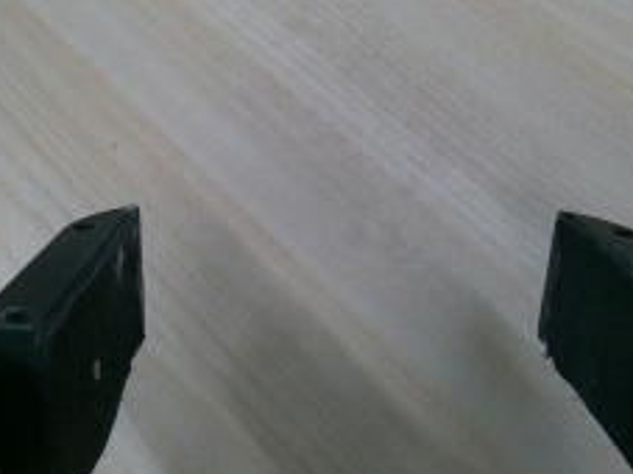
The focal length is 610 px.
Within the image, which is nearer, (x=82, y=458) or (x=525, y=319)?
(x=82, y=458)

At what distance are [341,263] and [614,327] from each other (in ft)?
0.189

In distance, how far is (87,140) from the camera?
0.456ft

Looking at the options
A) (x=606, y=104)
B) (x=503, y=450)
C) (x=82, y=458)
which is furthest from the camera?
(x=606, y=104)

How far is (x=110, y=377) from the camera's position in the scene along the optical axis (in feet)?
0.267

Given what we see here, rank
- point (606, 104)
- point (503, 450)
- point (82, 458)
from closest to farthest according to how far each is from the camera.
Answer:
point (82, 458)
point (503, 450)
point (606, 104)

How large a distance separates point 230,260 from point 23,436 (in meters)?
0.067

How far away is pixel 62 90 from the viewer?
143mm

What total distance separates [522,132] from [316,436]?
7.8 centimetres

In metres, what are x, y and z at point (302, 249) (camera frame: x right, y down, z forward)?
(-0.003, 0.003, 0.129)

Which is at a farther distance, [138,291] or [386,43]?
[386,43]

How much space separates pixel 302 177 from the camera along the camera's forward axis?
0.134m

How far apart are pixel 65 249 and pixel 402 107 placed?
85mm

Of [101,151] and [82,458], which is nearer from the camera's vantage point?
[82,458]

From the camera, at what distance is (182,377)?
122 millimetres

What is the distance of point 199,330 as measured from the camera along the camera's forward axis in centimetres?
12.5

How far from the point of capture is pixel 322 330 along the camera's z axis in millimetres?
124

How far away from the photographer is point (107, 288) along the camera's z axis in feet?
0.262

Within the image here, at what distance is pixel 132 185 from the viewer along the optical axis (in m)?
0.135

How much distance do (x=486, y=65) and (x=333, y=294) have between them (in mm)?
64

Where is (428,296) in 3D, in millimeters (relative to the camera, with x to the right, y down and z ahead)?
(22, 12, 125)

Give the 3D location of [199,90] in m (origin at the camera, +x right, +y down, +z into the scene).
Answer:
(-0.028, -0.035, 0.142)

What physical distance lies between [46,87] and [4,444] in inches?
4.08
